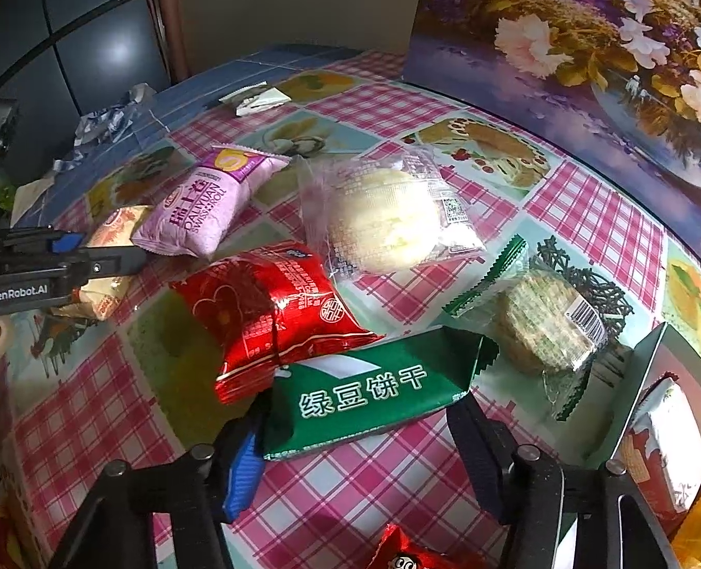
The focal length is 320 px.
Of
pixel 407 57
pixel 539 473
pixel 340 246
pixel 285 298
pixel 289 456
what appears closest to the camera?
pixel 539 473

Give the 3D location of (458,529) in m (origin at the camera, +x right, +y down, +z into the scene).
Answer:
(0.042, 0.097, 0.093)

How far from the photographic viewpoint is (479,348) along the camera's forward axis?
8.8 centimetres

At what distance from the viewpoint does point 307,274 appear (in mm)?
122

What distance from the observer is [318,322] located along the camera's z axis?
4.62 inches

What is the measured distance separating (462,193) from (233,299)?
165mm

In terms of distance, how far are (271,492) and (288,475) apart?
0.011 m

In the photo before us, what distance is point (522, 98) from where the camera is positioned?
0.255 meters

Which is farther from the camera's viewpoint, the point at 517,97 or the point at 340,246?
the point at 517,97

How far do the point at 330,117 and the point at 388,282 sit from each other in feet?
0.676

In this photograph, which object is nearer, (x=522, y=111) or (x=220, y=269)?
(x=220, y=269)

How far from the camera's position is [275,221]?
19.9cm

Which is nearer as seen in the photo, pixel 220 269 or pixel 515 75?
pixel 220 269

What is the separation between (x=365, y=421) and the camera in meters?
0.085

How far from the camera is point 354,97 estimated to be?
0.318 metres

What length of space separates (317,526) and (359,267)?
0.390 feet

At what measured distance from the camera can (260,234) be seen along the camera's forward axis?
193 millimetres

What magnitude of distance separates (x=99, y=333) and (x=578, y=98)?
44.0 cm

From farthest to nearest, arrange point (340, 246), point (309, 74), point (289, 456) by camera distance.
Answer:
point (309, 74) > point (340, 246) > point (289, 456)

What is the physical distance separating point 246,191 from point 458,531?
8.50 inches

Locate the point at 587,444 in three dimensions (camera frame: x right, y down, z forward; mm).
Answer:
(112, 73, 104)

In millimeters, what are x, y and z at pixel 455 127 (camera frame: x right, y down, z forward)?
(98, -152, 266)

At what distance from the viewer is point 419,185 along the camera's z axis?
0.150 metres
